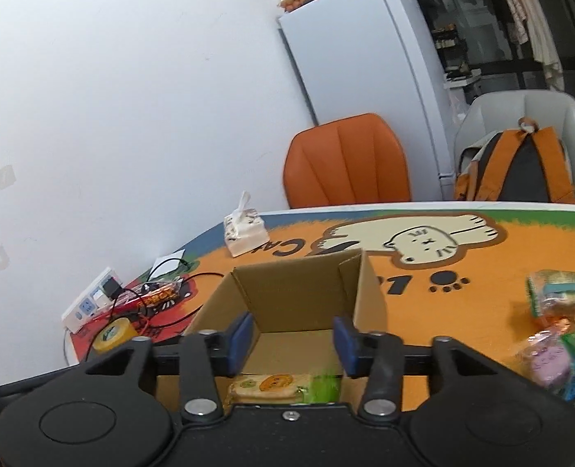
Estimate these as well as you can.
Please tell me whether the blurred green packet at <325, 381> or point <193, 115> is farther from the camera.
Point <193, 115>

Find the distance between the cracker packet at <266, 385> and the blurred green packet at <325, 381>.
~5.6 cm

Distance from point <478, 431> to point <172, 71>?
~105.7 cm

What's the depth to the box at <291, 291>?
~32.6 cm

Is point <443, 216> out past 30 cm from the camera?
Yes

